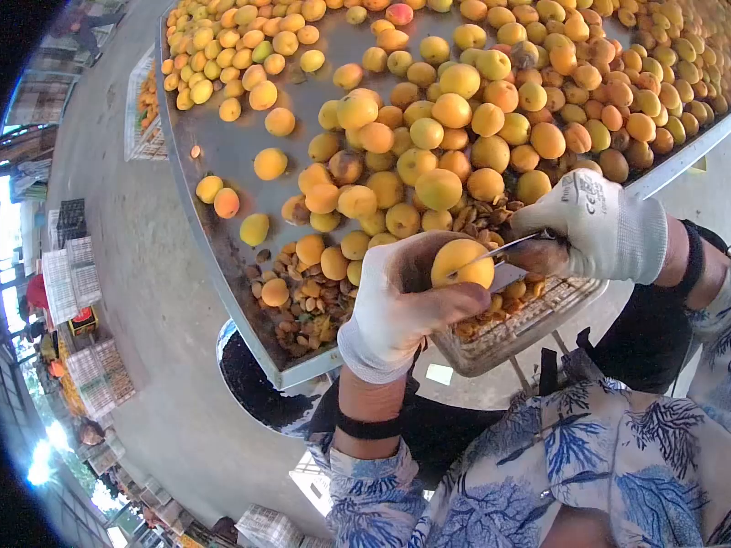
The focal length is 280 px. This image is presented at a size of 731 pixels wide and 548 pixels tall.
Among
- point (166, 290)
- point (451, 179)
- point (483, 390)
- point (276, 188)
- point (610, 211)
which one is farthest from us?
point (166, 290)

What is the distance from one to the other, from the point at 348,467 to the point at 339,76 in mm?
461

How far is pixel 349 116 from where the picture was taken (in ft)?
0.878

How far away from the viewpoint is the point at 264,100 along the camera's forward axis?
332 millimetres

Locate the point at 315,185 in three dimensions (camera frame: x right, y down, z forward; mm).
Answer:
(-60, -103, 315)

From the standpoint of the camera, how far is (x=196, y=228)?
37.8cm

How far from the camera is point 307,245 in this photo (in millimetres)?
356

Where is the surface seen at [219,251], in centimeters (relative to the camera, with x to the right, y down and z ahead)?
(-23.1, -3.4, 39.6)

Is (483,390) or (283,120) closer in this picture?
(283,120)

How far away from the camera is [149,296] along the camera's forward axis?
116.6 cm

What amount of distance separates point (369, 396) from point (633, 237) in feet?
0.791

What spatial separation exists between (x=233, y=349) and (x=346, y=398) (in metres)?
0.481

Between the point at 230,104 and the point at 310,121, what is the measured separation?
0.478ft

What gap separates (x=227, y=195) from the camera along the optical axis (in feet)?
1.257

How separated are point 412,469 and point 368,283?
0.807 ft

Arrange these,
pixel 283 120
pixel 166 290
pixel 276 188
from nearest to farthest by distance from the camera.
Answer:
pixel 283 120 → pixel 276 188 → pixel 166 290

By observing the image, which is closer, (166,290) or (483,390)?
(483,390)

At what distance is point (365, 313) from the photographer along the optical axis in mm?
201

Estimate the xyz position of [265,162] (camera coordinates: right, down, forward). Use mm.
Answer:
(-141, -150, 344)

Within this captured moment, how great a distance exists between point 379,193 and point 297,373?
0.867ft

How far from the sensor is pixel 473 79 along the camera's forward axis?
0.744ft

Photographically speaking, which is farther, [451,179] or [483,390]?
[483,390]

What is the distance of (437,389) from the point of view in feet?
2.741
